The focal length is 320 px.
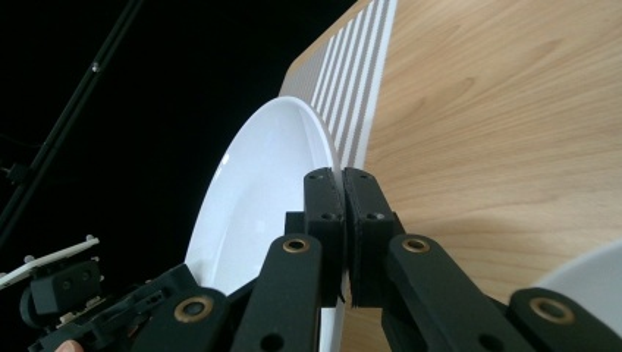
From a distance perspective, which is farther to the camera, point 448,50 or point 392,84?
point 392,84

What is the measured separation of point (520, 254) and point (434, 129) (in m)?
0.109

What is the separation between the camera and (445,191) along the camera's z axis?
0.672ft

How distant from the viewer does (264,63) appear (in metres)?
1.252

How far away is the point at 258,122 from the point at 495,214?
0.150 meters

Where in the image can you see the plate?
(257, 198)

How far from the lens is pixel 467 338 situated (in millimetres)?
46

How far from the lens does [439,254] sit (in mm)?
66

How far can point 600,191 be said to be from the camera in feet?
0.446

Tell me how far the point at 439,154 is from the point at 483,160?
34 mm

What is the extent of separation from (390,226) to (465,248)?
0.416ft

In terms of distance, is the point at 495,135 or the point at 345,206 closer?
the point at 345,206

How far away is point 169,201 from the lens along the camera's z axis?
111.5cm

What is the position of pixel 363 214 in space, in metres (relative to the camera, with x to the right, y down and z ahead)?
(0.013, 0.009, 0.076)

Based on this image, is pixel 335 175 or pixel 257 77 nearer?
pixel 335 175

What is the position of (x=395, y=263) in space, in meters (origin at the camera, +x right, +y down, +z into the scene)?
(0.017, 0.018, 0.066)

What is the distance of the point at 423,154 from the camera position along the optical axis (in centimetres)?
23.4

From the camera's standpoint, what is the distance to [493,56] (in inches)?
8.42
